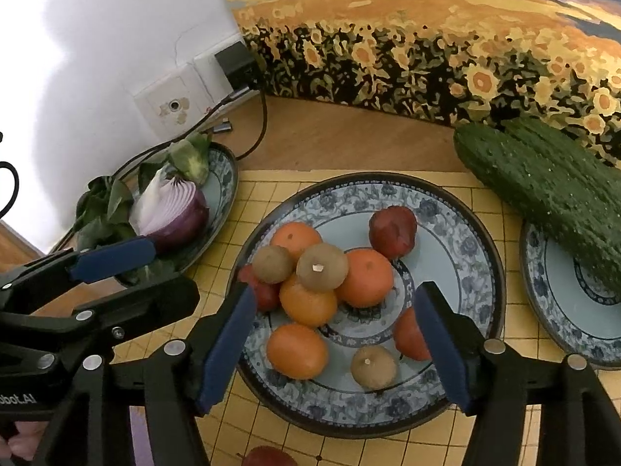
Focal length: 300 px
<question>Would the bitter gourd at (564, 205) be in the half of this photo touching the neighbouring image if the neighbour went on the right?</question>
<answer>Yes.</answer>
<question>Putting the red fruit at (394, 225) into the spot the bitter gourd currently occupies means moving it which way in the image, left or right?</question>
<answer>Right.</answer>
